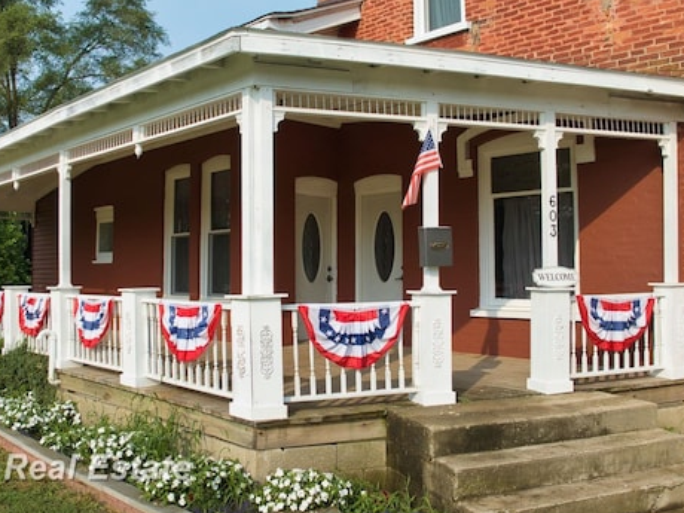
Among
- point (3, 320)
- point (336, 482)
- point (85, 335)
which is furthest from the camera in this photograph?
point (3, 320)

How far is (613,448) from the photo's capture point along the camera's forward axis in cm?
555

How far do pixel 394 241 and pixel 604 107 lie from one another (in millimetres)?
3466

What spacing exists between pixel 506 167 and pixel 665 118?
188 centimetres

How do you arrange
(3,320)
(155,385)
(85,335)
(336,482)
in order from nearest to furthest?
(336,482)
(155,385)
(85,335)
(3,320)

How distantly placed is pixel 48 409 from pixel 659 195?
669 cm

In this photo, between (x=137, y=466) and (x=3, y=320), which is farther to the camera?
(x=3, y=320)

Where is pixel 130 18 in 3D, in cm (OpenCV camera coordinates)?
(-879, -987, 3034)

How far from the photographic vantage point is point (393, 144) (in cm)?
956

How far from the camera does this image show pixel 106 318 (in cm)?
747

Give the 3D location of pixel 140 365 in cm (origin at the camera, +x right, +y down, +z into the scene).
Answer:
(-182, 98, 662)

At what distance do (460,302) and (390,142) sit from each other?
225 cm

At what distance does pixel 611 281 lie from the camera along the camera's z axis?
26.1ft

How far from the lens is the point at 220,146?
10.2 metres

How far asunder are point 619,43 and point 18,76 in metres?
26.1

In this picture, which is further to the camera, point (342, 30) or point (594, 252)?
point (342, 30)

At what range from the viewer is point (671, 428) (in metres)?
6.98

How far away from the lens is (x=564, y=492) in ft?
16.6

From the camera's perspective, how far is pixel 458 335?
910 centimetres

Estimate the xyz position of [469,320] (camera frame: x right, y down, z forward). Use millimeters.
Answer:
(1533, 772, 9007)

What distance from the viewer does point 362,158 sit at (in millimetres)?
9949

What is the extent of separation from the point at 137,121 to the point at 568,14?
5086 millimetres

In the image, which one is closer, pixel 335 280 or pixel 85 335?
pixel 85 335
